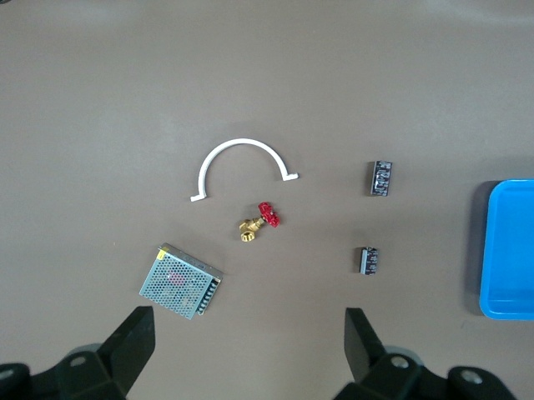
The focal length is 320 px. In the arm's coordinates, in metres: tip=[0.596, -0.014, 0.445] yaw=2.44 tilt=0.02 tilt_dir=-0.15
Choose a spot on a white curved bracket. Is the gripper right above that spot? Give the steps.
White curved bracket: pixel (286, 177)
Going straight down, the gripper lands at: (268, 215)
Gap right in the image ≈ 0.033 m
Gap up in the image ≈ 0.067 m
Image right, in the arm's axes = (cos(yaw), sin(yaw)) = (cos(2.44), sin(2.44)) = (-0.764, 0.645)
Image up, in the arm's axes = (-sin(yaw), cos(yaw)) = (-0.645, -0.764)
Move = gap right * image right + gap up * image up = 0.033 * (-0.764, 0.645) + 0.067 * (-0.645, -0.764) = (-0.068, -0.030) m
Target = tip + move = (0.596, -0.014) + (-0.068, -0.030) = (0.528, -0.044) m
Distance to move = sqrt((-0.068)^2 + (-0.030)^2) = 0.074 m
Lined up (within 0.02 m)? 0.074 >= 0.02, so no
